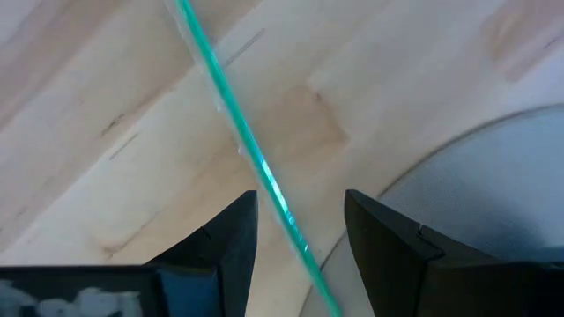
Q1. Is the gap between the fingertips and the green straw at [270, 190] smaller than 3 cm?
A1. no

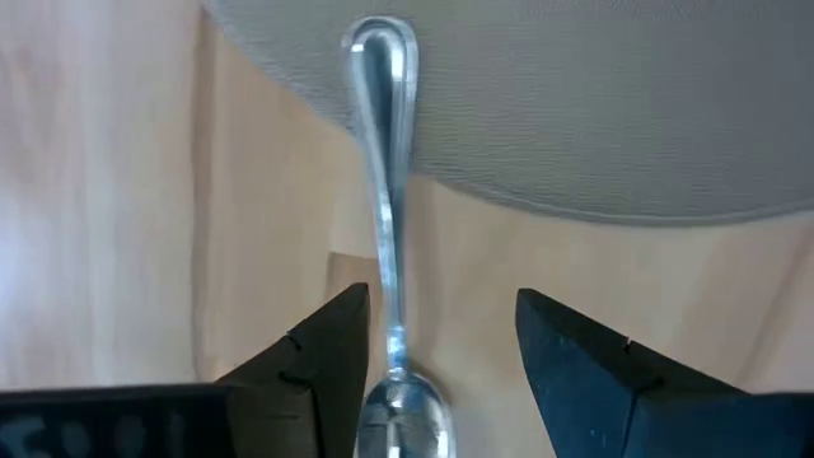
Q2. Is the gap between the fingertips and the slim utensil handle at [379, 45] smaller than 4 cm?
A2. no

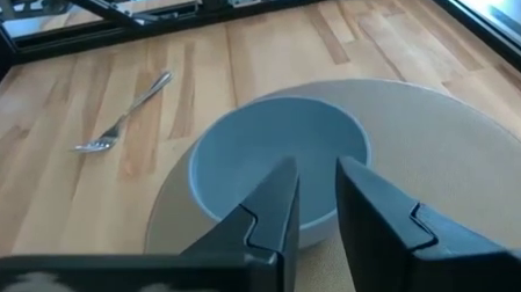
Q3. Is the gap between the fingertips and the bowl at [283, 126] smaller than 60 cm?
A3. yes

